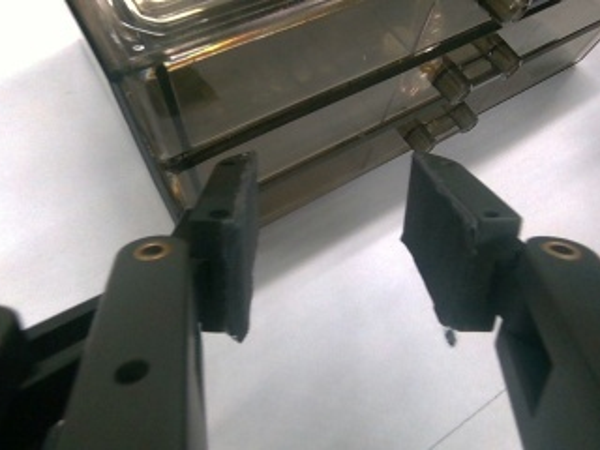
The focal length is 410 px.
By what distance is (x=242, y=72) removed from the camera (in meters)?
0.09

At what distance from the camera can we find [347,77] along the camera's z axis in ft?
0.38

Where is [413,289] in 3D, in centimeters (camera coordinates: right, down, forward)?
(4.7, 2.7, 16.7)

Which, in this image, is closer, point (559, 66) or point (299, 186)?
point (299, 186)

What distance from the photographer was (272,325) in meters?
0.16

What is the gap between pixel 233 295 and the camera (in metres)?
0.09

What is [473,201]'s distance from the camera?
0.273 feet

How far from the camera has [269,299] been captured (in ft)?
0.53

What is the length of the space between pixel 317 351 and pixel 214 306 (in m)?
0.08

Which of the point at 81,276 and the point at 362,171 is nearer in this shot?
the point at 81,276

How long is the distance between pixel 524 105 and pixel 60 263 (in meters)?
0.23

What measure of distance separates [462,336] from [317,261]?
0.07 m

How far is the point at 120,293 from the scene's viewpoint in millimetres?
69

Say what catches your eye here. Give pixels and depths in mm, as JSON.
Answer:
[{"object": "drawer handle", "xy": [452, 79], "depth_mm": 144}, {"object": "smoky drawer box", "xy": [332, 85], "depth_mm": 113}]

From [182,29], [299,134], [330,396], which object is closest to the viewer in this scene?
[182,29]

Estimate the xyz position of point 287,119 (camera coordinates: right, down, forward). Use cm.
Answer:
(-0.3, -3.0, 11.5)

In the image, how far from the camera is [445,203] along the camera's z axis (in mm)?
89

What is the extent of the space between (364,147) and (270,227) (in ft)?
0.17
